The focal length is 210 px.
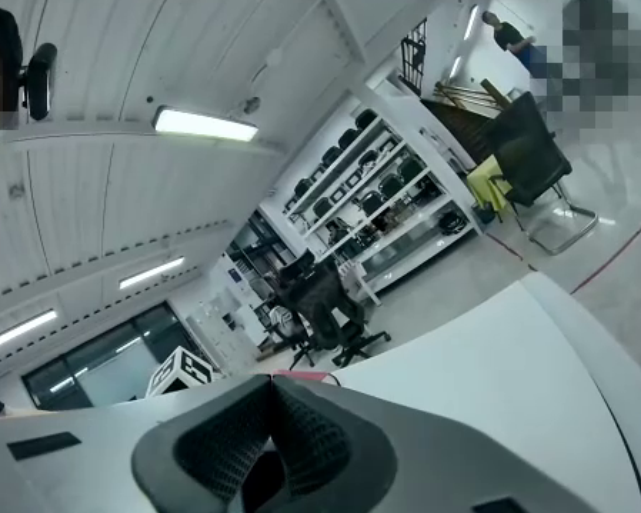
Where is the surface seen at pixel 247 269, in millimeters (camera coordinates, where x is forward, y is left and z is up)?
(4852, 1698, -295)

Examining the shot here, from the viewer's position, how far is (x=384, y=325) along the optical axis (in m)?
2.410

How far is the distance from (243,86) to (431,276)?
306.9cm

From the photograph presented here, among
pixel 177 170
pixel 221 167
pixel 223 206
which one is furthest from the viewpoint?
pixel 223 206

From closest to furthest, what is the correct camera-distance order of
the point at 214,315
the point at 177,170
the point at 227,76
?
the point at 227,76 → the point at 177,170 → the point at 214,315

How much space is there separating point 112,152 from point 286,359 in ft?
12.311

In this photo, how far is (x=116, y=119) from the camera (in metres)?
1.105

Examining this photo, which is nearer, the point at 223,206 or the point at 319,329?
the point at 319,329

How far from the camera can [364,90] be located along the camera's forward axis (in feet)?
9.349

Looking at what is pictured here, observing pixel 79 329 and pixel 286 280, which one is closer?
pixel 286 280

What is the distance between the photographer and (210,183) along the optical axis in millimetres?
2920

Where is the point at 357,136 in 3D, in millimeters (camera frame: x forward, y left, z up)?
(2854, -557, 1647)

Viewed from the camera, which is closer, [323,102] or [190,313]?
[323,102]

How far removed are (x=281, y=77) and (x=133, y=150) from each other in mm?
1906

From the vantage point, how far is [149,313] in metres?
3.802

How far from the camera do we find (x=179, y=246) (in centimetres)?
323.3

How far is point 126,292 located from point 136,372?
1.711m

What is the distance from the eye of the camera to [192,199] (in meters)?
2.864

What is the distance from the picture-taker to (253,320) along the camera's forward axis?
4858 millimetres

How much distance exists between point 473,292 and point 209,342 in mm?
4624

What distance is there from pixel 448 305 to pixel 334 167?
2191 millimetres

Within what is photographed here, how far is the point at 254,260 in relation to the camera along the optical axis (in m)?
4.967

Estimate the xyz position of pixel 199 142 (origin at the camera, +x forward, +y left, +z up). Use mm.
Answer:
(1852, 1188, 1206)
